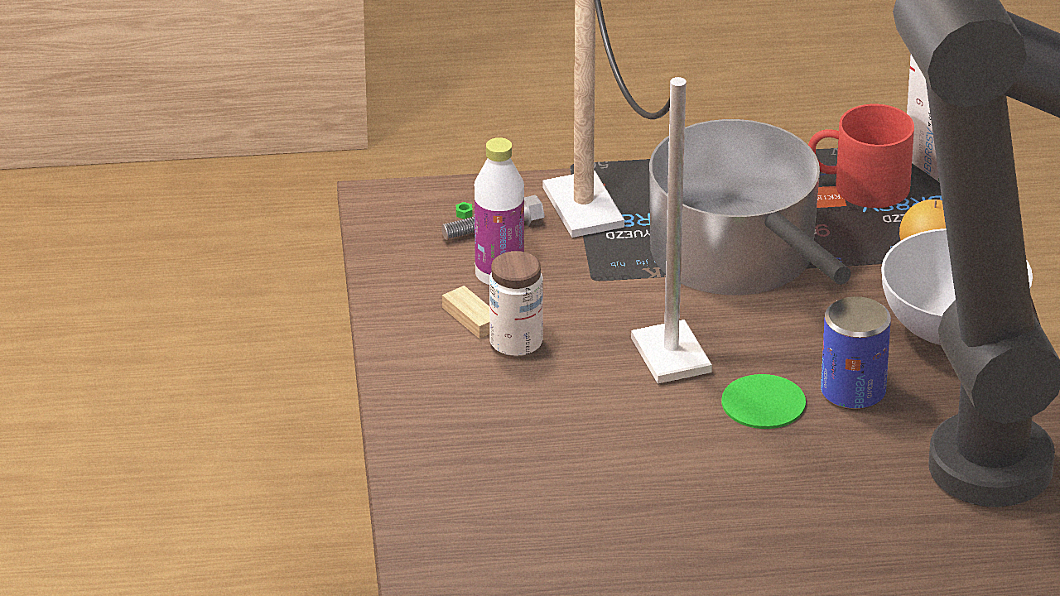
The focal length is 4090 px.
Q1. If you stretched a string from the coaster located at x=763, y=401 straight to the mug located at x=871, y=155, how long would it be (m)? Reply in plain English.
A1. Just about 0.41 metres.

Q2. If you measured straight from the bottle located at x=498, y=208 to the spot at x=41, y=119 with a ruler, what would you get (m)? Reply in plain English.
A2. 1.50 metres or so.

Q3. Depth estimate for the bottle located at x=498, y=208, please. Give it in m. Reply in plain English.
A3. The depth is 4.73 metres.

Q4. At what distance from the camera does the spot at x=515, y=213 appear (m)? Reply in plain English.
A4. 4.75 metres or so.

